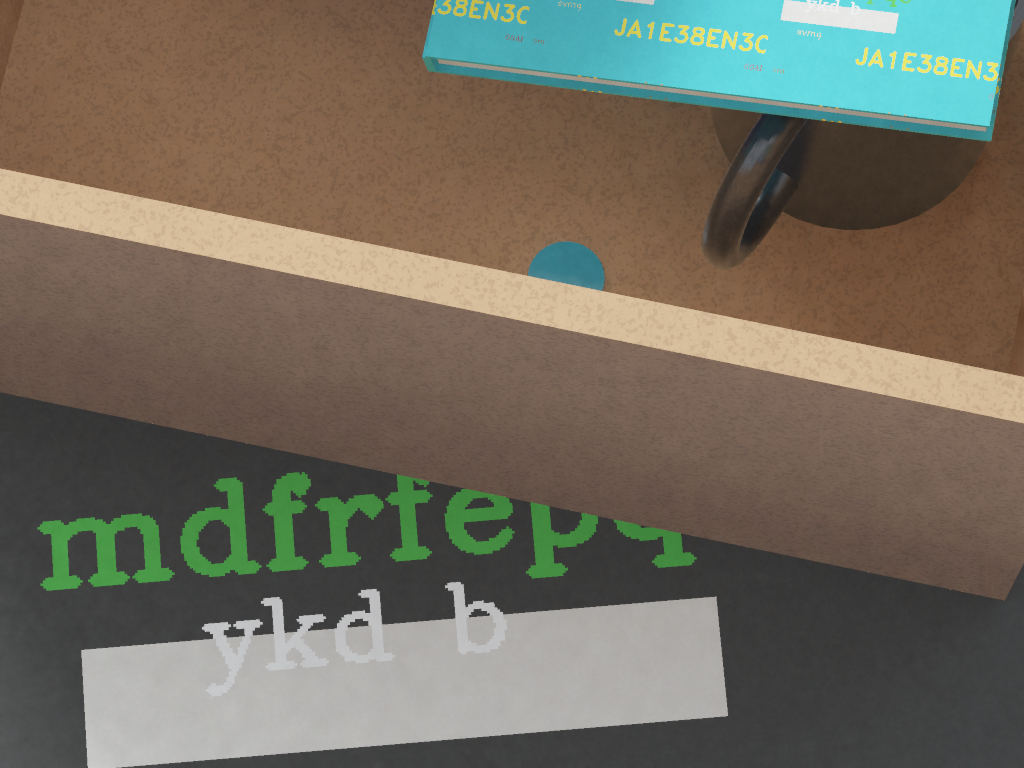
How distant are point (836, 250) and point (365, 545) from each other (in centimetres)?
14.8

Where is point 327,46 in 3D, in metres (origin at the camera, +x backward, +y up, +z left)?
(-1.072, 0.091, 0.050)

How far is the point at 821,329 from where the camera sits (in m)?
1.05

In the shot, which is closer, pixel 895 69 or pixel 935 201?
pixel 895 69

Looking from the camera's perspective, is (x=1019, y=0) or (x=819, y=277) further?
(x=819, y=277)

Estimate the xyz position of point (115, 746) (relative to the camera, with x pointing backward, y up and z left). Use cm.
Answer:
(-102.5, -9.4, 10.2)

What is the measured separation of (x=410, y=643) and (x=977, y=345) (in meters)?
0.17

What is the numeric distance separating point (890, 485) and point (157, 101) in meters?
0.24

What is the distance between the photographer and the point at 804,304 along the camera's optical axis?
3.450 feet

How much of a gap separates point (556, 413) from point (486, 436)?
4.0 cm

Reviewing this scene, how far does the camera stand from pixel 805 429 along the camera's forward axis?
35.97 inches

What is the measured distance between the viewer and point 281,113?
3.501ft

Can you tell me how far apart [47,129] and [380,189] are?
0.300 ft

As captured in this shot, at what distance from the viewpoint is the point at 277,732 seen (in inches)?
40.39

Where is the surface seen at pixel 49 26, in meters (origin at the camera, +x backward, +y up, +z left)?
(-1.074, 0.097, 0.125)

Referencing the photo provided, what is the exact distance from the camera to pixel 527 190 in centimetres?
106.1

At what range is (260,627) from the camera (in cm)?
103.3

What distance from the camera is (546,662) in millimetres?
1030

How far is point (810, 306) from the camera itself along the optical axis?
3.449 feet

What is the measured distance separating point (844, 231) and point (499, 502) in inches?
4.62
